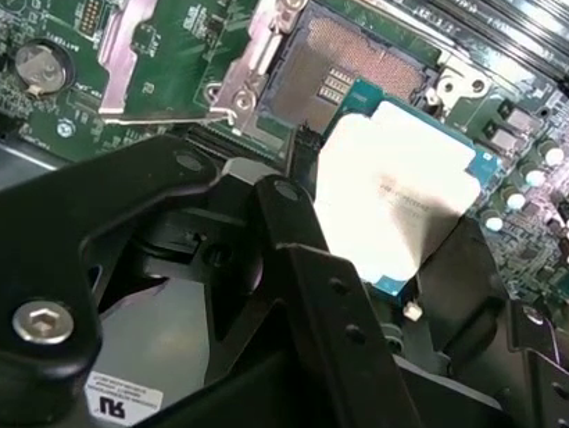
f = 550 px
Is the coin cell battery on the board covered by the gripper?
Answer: No, it's in plain view.
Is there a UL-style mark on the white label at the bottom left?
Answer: Yes, there is.
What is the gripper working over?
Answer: It's over a green computer motherboard with an exposed CPU socket.
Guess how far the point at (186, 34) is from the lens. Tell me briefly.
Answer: 22.5 cm, roughly.
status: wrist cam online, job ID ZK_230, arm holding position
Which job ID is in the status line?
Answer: ZK_230
